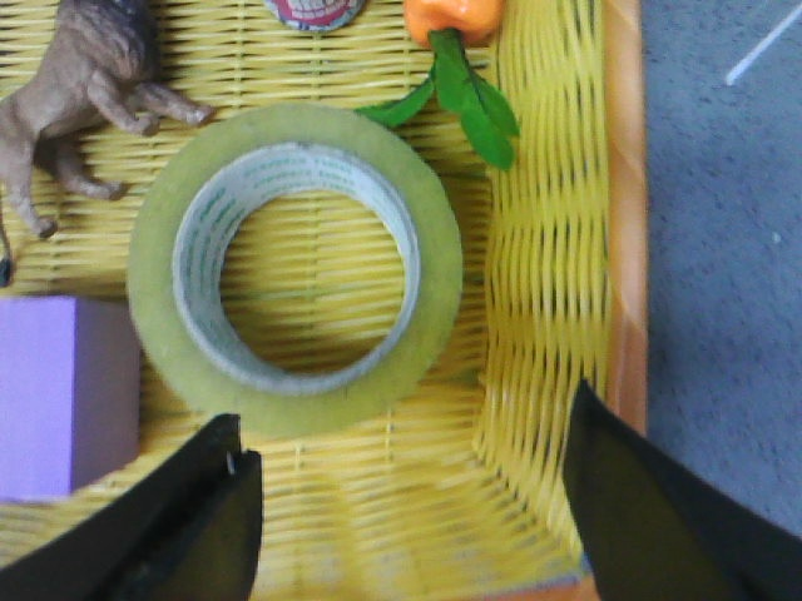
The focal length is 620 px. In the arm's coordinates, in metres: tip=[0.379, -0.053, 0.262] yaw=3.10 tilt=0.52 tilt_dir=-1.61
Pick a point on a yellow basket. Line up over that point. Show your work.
Yellow basket: pixel (435, 500)
Going straight down, the gripper lands at: (411, 417)
Gap right in the picture ≈ 0.009 m
Gap up in the picture ≈ -0.031 m
Picture right, in the arm's axes = (cos(yaw), sin(yaw)) = (cos(3.10), sin(3.10)) = (-0.999, 0.042)
Picture up, in the arm's axes = (-sin(yaw), cos(yaw)) = (-0.042, -0.999)
Move = gap right · picture right + gap up · picture up = 0.009 · (-0.999, 0.042) + (-0.031) · (-0.042, -0.999) = (-0.008, 0.031) m
New position = tip + move = (0.379, -0.053) + (-0.008, 0.031) = (0.371, -0.022) m
Length of the move = √((-0.008)² + 0.031²) = 0.032 m
Lined up before the move (within 0.02 m)? 0.032 ≥ 0.02, so no
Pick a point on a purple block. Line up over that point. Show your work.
Purple block: pixel (68, 349)
Going straight down, the gripper lands at: (411, 417)
Gap right in the picture ≈ -0.107 m
Gap up in the picture ≈ 0.026 m
Picture right, in the arm's axes = (cos(yaw), sin(yaw)) = (cos(3.10), sin(3.10)) = (-0.999, 0.042)
Picture up, in the arm's axes = (-sin(yaw), cos(yaw)) = (-0.042, -0.999)
Move = gap right · picture right + gap up · picture up = -0.107 · (-0.999, 0.042) + 0.026 · (-0.042, -0.999) = (0.106, -0.030) m
New position = tip + move = (0.379, -0.053) + (0.106, -0.030) = (0.485, -0.083) m
Length of the move = √(0.106² + (-0.030)²) = 0.110 m
Lined up before the move (within 0.02 m)? 0.110 ≥ 0.02, so no
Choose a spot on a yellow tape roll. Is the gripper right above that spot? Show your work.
Yellow tape roll: pixel (255, 157)
Going straight down, the gripper lands at: (411, 417)
Gap right in the picture ≈ -0.052 m
Gap up in the picture ≈ 0.093 m
Picture right, in the arm's axes = (cos(yaw), sin(yaw)) = (cos(3.10), sin(3.10)) = (-0.999, 0.042)
Picture up, in the arm's axes = (-sin(yaw), cos(yaw)) = (-0.042, -0.999)
Move = gap right · picture right + gap up · picture up = -0.052 · (-0.999, 0.042) + 0.093 · (-0.042, -0.999) = (0.048, -0.095) m
New position = tip + move = (0.379, -0.053) + (0.048, -0.095) = (0.427, -0.148) m
Length of the move = √(0.048² + (-0.095)²) = 0.106 m
Lined up (within 0.02 m)? 0.106 ≥ 0.02, so no
